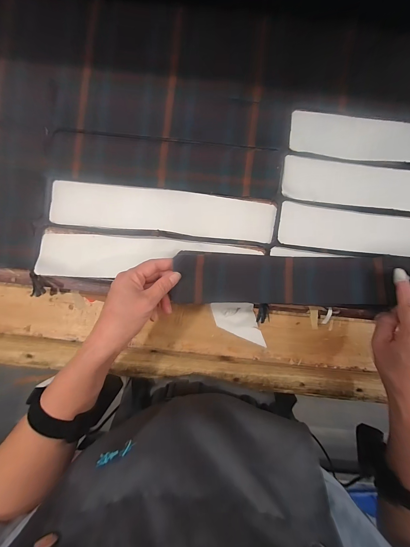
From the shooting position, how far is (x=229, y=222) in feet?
1.27

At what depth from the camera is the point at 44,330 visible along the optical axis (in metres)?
0.43

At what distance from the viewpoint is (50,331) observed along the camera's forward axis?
42.9 centimetres

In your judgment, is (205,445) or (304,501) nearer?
(304,501)

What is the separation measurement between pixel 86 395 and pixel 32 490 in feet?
0.33

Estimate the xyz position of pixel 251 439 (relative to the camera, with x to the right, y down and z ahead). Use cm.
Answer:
(4.6, 16.3, 24.6)

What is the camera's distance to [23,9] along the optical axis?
1.191 ft

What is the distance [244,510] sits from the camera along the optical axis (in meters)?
0.19

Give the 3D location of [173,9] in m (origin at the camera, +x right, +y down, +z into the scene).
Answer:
(-0.048, -0.409, 0.351)

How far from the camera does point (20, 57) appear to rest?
372 millimetres

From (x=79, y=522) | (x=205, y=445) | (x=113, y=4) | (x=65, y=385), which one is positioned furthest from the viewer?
(x=113, y=4)

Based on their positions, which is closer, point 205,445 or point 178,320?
point 205,445

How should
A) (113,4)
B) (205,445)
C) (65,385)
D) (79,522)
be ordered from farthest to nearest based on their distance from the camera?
1. (113,4)
2. (65,385)
3. (205,445)
4. (79,522)

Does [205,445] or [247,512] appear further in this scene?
[205,445]

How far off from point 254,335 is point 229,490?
0.24 metres

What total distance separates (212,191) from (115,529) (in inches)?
14.93

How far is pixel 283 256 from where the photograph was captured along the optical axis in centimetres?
37.5

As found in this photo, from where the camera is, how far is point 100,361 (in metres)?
0.28

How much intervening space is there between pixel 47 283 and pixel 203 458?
1.169ft

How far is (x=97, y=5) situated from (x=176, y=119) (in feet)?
0.69

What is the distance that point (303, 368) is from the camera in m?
0.42

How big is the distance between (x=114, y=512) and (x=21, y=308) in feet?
1.23

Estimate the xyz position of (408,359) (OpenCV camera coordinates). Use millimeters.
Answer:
(258, 108, 311)
